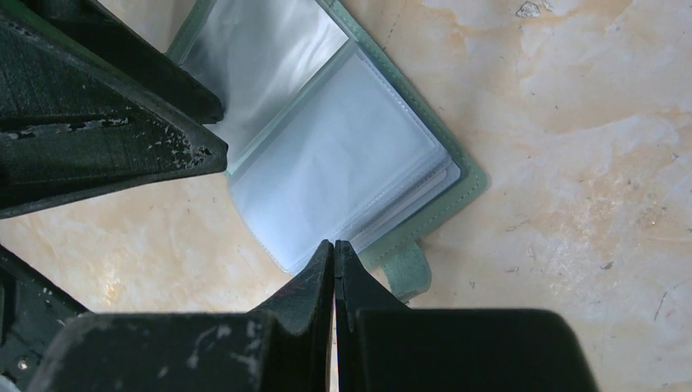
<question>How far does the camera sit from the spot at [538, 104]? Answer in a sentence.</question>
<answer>The spot at [538, 104] sits about 13.3 cm away.</answer>
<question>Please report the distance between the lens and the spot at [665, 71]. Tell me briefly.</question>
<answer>Depth: 11.8 cm.</answer>
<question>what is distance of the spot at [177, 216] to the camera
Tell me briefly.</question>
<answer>Around 21.5 cm.</answer>
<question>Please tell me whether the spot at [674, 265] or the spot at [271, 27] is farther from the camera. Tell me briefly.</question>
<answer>Farther: the spot at [271, 27]</answer>
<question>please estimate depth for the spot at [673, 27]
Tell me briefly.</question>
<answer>Approximately 11.5 cm.</answer>
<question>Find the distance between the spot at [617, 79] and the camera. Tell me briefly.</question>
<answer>12.3 cm, roughly.</answer>
